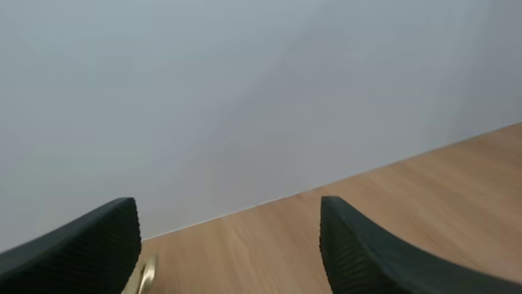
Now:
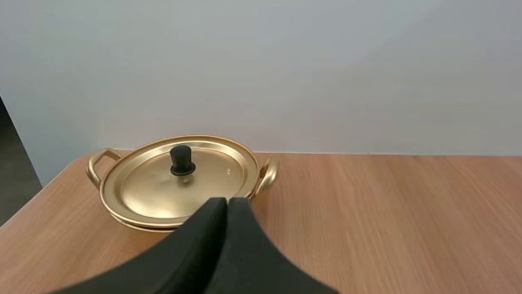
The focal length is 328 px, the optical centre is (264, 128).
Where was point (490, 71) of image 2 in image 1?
[331, 107]
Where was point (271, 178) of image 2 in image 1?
[150, 278]
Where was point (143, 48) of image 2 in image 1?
out of view
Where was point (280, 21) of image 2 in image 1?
[132, 109]
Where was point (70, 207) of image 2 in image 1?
out of view
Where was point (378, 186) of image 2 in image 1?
[269, 237]
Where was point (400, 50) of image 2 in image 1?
[252, 108]
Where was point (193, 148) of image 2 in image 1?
hidden
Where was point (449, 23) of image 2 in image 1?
[284, 76]
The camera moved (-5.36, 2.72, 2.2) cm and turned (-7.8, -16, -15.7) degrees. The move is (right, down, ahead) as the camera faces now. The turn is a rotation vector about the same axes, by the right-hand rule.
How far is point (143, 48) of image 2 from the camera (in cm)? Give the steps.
Match in image 1: out of view, so can't triangulate
Estimated depth ≈ 46.7 cm
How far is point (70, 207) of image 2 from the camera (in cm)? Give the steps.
Match in image 1: out of view, so can't triangulate
Estimated depth ≈ 42.8 cm
